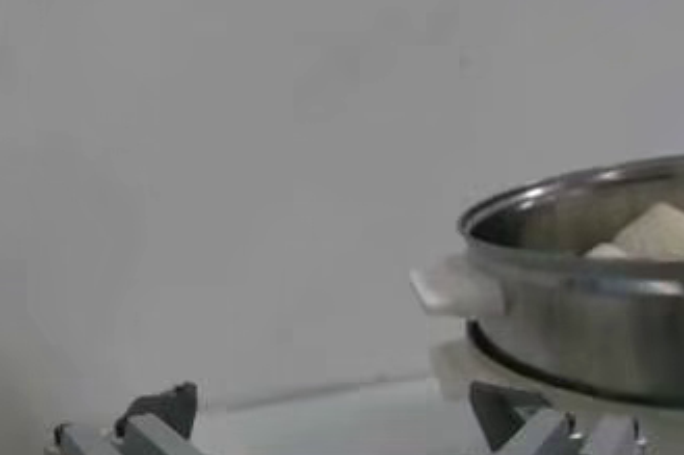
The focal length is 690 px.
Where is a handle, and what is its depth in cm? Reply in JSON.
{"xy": [456, 291], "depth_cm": 39.9}
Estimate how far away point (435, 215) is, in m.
0.724
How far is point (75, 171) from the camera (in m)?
0.712
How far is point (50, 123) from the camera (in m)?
0.703
